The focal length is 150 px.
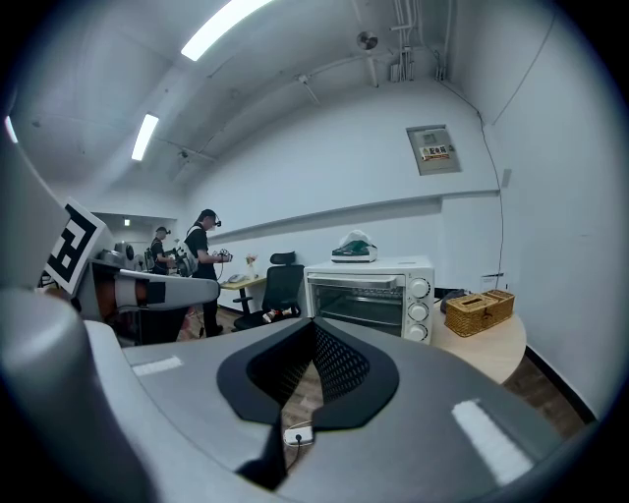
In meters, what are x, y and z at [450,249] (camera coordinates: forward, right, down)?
(1.082, 1.239, 0.024)

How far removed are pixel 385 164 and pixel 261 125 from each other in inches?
77.69

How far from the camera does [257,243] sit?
2.059 m

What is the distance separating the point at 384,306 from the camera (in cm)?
56.1

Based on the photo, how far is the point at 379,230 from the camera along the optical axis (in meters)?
1.403

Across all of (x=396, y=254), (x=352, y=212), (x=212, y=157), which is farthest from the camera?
(x=212, y=157)

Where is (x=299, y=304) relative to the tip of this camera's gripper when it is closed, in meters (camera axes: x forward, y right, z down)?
(1.686, -0.197, 0.675)

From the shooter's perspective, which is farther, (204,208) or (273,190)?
(204,208)

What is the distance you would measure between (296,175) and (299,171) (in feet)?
0.188

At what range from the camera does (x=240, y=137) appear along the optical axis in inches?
79.15

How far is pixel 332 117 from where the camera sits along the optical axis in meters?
1.426

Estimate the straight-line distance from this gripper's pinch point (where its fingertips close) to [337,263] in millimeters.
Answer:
447

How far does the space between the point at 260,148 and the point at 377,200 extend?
1809 mm

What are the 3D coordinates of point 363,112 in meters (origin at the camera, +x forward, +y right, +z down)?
(1.278, 0.533, -1.500)

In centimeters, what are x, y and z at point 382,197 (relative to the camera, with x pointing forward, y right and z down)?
(126.4, 62.1, -44.9)

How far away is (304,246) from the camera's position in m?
1.747

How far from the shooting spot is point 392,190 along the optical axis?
1225 mm

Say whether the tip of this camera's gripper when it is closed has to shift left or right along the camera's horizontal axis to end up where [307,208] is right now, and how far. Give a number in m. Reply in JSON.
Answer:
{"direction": "left", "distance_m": 0.083}

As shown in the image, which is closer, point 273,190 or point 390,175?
point 390,175

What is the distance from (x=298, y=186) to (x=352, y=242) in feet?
4.292

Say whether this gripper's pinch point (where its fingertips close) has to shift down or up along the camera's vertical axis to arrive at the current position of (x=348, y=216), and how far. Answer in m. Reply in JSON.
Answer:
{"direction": "up", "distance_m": 0.370}

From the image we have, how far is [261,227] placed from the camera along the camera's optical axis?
79.82 inches

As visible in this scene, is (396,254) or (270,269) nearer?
(396,254)

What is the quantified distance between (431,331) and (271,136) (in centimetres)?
256.4

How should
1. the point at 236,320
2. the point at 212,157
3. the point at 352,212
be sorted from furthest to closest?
1. the point at 212,157
2. the point at 352,212
3. the point at 236,320

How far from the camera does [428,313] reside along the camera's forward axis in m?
0.295

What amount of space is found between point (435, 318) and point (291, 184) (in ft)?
5.770
